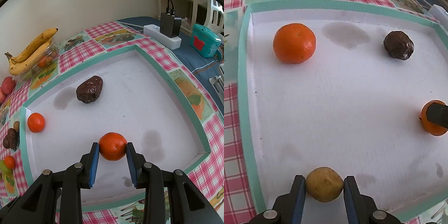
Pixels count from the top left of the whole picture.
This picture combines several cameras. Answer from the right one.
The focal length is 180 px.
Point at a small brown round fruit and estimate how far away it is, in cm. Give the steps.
Location: (324, 184)
Opposite edges: (307, 175), (340, 193)
Apparent span = sqrt((340 - 307)**2 + (193 - 175)**2) = 38 px
True span ~ 2.6 cm
Distance = focal length * true span / apparent span = 180 * 2.6 / 38 = 12.3 cm
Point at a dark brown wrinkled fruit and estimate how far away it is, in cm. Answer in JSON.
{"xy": [399, 45], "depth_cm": 16.9}
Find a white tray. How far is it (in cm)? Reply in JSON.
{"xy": [348, 91], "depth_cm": 16.4}
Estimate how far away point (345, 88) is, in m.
0.16
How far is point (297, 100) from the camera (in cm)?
15.0
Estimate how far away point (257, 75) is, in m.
0.15
